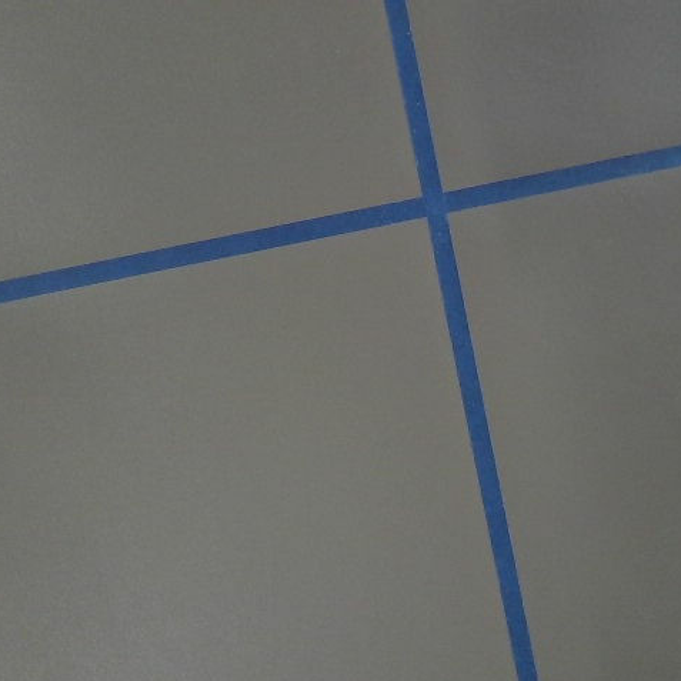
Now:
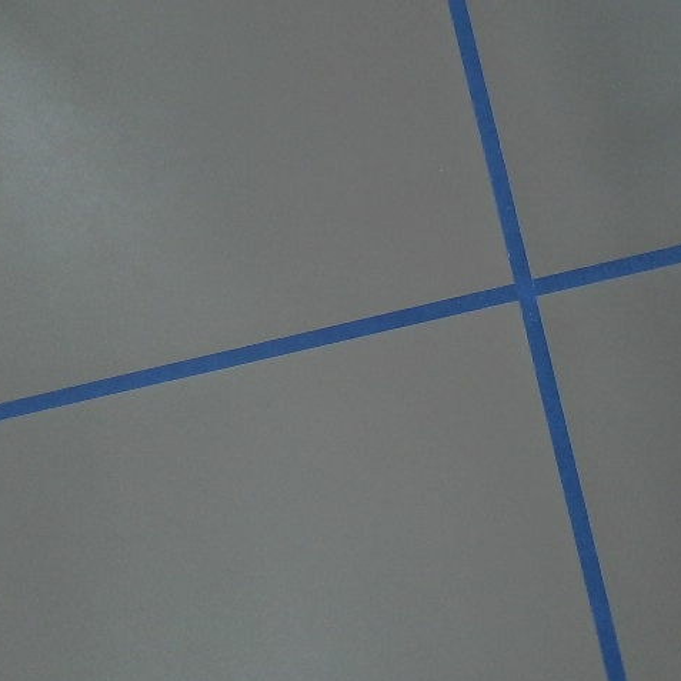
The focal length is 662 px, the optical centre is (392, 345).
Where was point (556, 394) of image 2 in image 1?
[465, 329]
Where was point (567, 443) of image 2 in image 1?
[476, 385]
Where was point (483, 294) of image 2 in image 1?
[384, 208]
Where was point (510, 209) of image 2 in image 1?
[419, 105]
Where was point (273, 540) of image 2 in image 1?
[125, 499]
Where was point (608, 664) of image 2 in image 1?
[513, 630]
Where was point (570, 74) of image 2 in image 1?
out of view
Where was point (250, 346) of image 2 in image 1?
[95, 262]
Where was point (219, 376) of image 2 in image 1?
[54, 299]
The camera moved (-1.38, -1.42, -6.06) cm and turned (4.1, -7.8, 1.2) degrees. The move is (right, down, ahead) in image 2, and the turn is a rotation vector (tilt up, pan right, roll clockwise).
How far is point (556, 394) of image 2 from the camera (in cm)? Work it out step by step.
In image 1: (465, 329)
Lens distortion: small
Corrected for the turn = (465, 329) rotated by (-4.1, 7.8, -1.2) degrees = (558, 374)
Parallax in y = 374 − 394 = -20 px
Pixels from centre = 374 − 345 = 29 px
Depth = (focal length × move down − pixels from centre × move ahead) / parallax = (662 × (-1.42) − 29 × (-6.06)) / (-20) = (-940.04 − (-175.74)) / (-20) = -764.3 / (-20) = 38.2 cm
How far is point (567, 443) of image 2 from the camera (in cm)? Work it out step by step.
In image 1: (476, 385)
Lens distortion: small
Corrected for the turn = (476, 385) rotated by (-4.1, 7.8, -1.2) degrees = (572, 432)
Parallax in y = 432 − 443 = -11 px
Pixels from centre = 432 − 345 = 87 px
Depth = (focal length × move down − pixels from centre × move ahead) / parallax = (662 × (-1.42) − 87 × (-6.06)) / (-11) = (-940.04 − (-527.22)) / (-11) = -412.82 / (-11) = 37.5 cm
